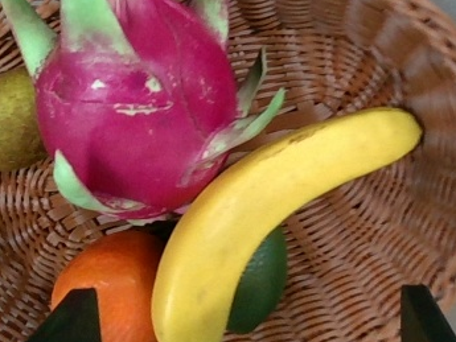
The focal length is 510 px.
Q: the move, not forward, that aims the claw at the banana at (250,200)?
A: Shift it 0.5 cm left and 0.9 cm up.
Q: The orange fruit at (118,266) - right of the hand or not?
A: no
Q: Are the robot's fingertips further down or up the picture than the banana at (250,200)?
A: The robot's fingertips are further down in the picture.
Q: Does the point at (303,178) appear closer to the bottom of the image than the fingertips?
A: No.
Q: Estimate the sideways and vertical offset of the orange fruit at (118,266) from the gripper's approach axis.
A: You'd move 7.6 cm left and 3.4 cm down.
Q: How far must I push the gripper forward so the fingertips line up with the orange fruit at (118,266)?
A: The orange fruit at (118,266) is 10.1 cm ahead.
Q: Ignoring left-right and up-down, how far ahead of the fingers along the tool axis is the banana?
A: 7.7 cm along the approach axis.
